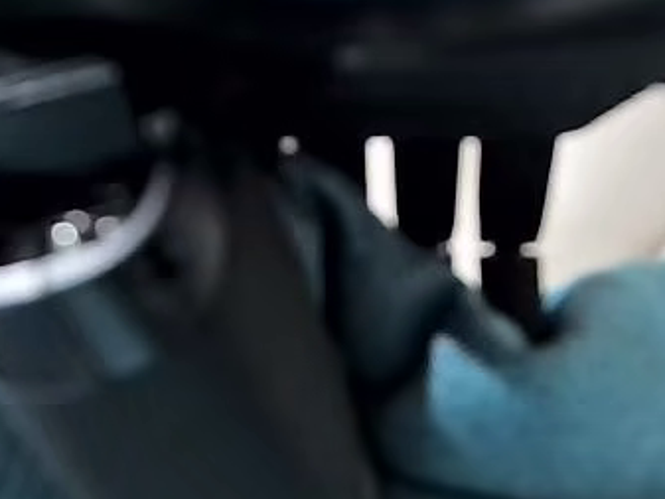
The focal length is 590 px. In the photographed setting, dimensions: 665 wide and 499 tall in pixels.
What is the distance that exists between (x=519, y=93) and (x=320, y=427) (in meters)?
0.048

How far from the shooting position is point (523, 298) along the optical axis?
0.106 metres

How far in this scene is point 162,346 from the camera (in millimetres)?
64

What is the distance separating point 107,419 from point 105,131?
0.031m

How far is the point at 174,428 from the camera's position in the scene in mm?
69

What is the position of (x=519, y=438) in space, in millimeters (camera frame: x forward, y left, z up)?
(92, -30, -31)

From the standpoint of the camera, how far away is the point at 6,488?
89 mm

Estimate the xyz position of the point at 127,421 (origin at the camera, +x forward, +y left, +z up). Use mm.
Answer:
(69, 22, -19)

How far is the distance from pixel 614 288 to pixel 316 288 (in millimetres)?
55

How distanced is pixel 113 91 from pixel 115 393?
3.1cm

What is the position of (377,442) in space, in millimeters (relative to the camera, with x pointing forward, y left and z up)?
(96, -8, -32)

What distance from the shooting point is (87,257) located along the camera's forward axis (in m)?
0.060

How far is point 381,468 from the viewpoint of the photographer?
0.318ft

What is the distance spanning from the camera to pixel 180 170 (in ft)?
0.205

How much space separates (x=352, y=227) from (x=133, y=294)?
0.037m

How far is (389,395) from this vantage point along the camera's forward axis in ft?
0.315

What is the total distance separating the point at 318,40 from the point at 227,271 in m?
0.025

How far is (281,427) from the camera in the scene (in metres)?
0.073
